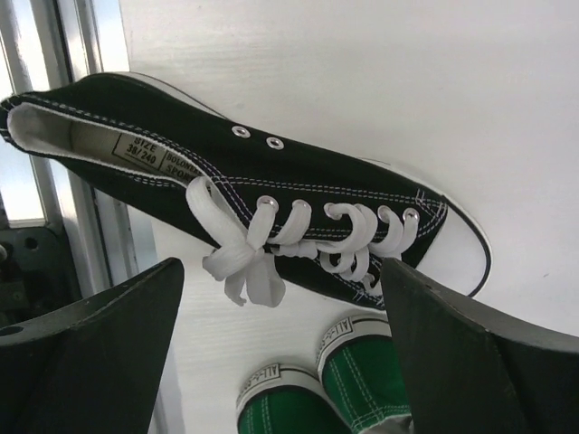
If the gripper traveled in a straight line from the camera to each object, which trip would be longer, the black shoe at (129, 133) or the green shoe at (358, 368)?
Answer:
the green shoe
Does the right side of the frame lie nearer to the black shoe at (129, 133) than the left side does?
Answer:
no
Spin the picture half a turn in its own plane. Which side of the black shoe at (129, 133) is the green shoe at (358, 368) on then, right or left?
Answer:
left
If you crop this photo from the top edge downward, is the green shoe at (358, 368) the last of the two to be cut away, compared with the black shoe at (129, 133)?
Answer:
yes
In the camera's view, which direction should the gripper travel to reach the green shoe at (358, 368), left or right?
Answer:
right
Dragging both straight at the camera, does the green shoe at (358, 368) reach it before the black shoe at (129, 133)?
Answer:
no
